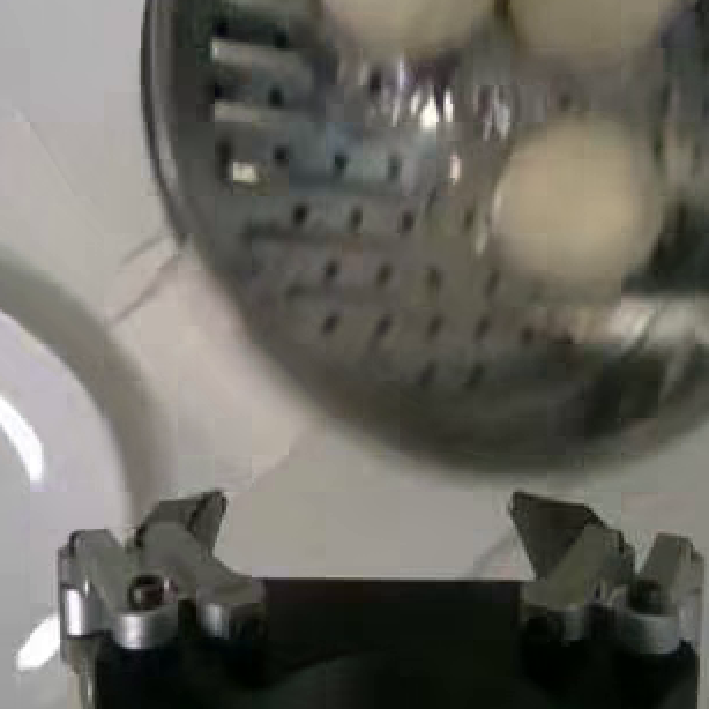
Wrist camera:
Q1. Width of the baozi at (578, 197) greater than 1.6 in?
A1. yes

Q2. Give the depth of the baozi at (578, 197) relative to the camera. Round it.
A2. 0.31 m

